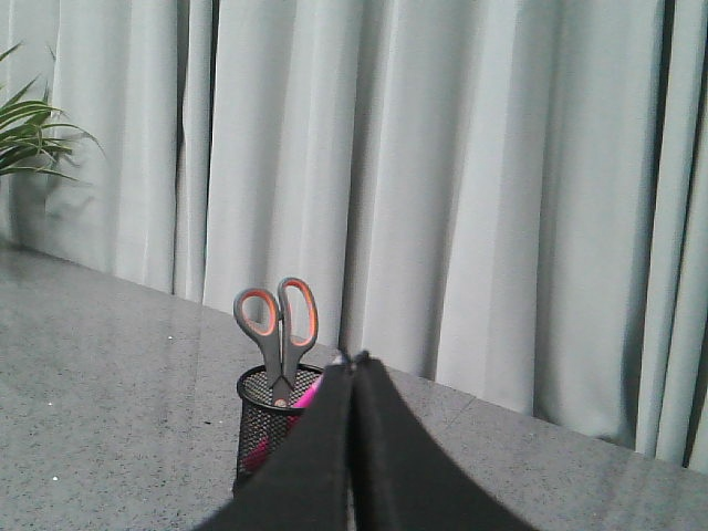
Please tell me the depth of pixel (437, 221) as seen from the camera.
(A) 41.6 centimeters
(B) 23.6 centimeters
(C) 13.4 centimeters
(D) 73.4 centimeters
D

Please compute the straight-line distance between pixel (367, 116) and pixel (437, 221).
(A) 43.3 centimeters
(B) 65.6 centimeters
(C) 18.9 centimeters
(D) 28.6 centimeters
C

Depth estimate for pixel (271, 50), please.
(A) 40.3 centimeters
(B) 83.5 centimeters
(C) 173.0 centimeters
B

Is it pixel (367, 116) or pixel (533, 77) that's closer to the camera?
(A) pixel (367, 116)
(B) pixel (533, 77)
B

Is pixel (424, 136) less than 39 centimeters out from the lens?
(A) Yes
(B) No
B

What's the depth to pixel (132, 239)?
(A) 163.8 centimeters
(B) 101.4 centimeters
B

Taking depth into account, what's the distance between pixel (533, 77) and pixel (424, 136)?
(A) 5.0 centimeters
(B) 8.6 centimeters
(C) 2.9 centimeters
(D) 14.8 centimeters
D

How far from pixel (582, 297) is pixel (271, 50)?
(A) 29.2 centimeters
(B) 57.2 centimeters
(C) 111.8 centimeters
B

